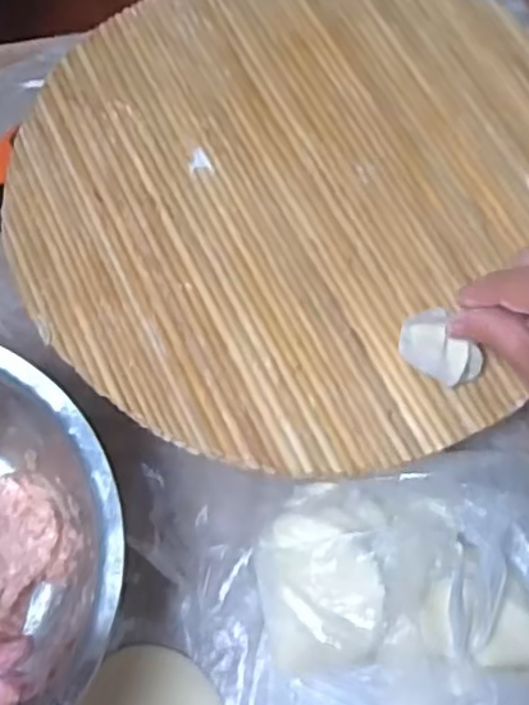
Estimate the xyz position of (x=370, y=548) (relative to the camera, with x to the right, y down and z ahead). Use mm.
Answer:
(63, 121, 466)

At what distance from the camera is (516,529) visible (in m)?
0.52

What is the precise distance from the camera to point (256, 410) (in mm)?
463

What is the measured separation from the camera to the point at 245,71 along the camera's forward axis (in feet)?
1.89

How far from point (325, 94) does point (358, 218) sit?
0.11m

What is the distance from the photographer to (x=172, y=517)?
1.648 feet

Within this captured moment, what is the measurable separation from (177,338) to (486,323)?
18.1cm

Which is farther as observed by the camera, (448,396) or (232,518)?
(232,518)

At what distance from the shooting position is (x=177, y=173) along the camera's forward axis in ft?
1.76

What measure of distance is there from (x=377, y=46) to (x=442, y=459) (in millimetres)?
309

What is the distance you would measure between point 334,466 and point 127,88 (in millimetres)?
316

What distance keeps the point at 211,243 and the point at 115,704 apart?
31.2 centimetres

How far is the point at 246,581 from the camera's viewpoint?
52.3 cm

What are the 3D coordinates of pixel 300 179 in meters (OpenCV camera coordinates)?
(0.022, -0.114, 0.536)

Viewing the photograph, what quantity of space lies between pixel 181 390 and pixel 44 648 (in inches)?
7.70

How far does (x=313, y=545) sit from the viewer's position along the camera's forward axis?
0.47m

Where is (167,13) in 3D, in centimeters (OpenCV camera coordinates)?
(-7.6, -25.2, 59.5)

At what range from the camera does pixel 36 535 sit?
480 mm

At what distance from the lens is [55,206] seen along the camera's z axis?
520mm
